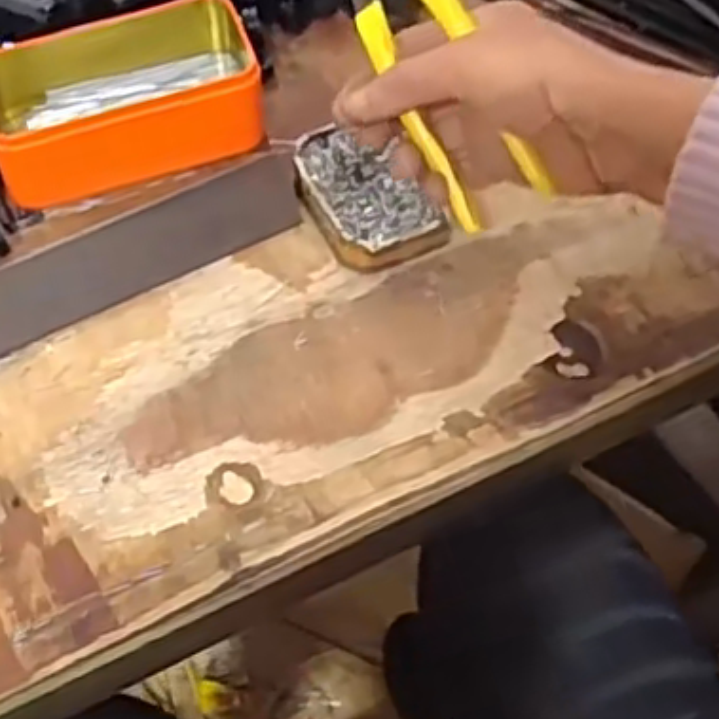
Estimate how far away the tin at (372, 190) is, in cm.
54.4
